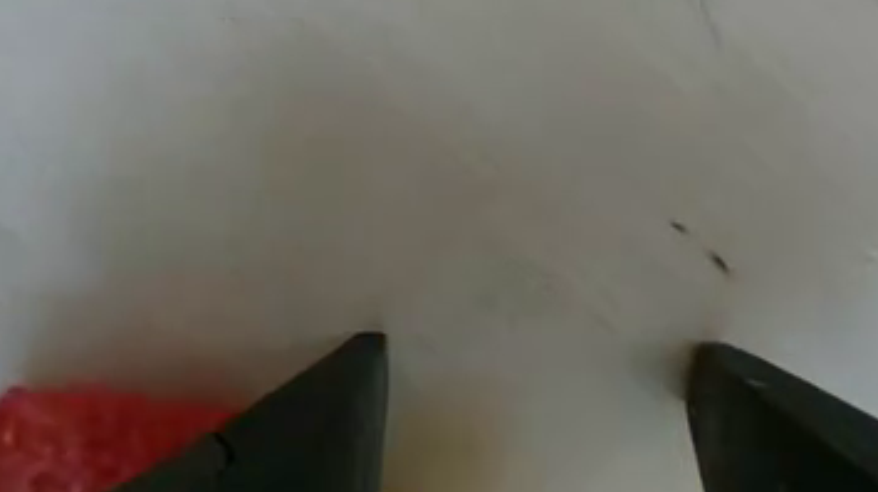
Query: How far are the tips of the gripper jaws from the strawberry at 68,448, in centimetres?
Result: 6.1
